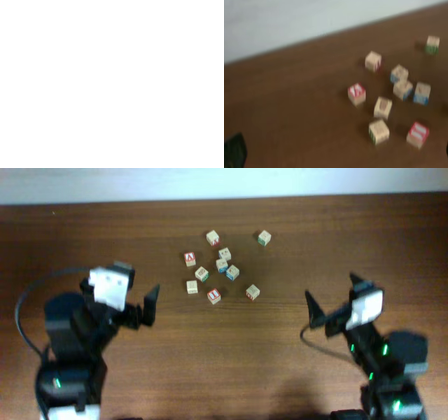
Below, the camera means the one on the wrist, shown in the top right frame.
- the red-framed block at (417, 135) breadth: 3 centimetres.
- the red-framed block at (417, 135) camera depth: 39 centimetres.
